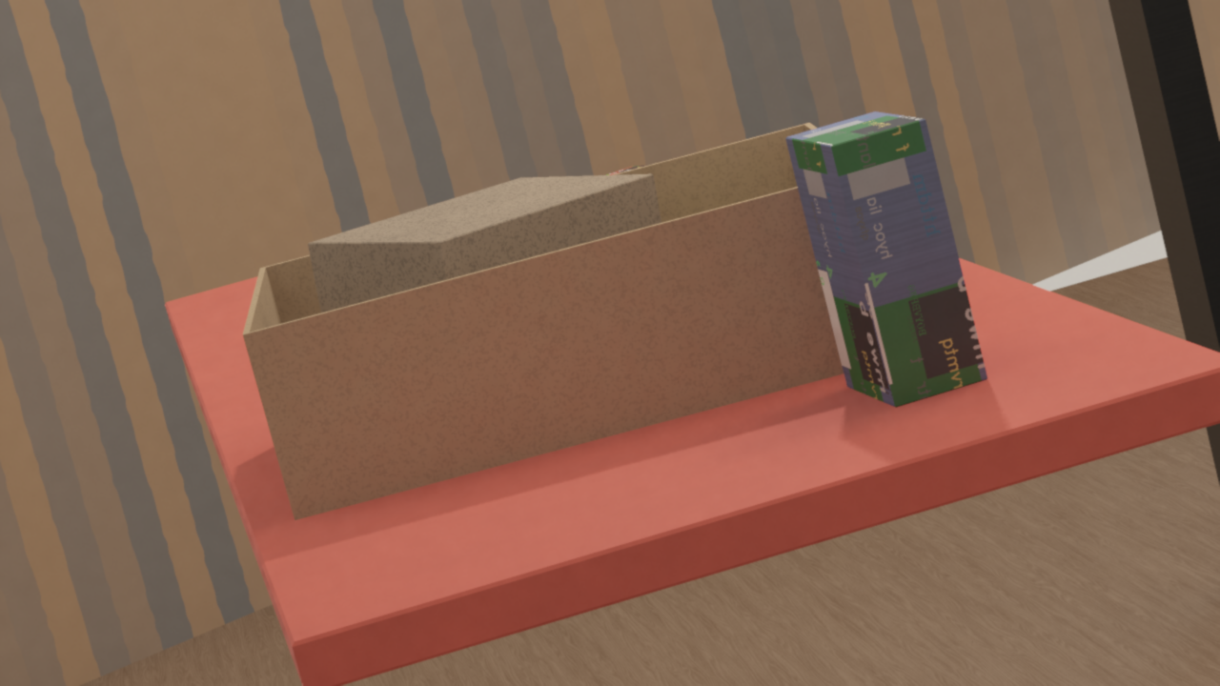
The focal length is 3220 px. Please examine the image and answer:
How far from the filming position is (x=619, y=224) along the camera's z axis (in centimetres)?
211.9

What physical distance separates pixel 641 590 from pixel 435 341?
1.045 feet

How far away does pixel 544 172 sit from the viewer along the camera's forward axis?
6.10 meters

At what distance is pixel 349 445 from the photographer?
197.9 centimetres

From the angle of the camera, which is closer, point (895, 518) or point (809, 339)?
point (895, 518)

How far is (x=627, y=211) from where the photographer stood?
212.4cm

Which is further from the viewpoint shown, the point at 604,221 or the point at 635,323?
the point at 604,221

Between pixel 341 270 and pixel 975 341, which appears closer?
pixel 975 341

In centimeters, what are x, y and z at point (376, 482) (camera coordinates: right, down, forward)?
(-14.4, 8.6, 198.4)

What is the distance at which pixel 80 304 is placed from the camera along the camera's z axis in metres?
5.53

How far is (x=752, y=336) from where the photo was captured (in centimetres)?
198.6

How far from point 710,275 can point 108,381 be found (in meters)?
3.70

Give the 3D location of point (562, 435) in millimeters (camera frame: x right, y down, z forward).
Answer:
(-29, 57, 1988)

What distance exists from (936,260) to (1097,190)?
5.19 meters

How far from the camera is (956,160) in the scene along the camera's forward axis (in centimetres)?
672.5

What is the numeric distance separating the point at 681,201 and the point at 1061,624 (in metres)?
2.28

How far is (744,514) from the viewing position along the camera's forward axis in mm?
1715
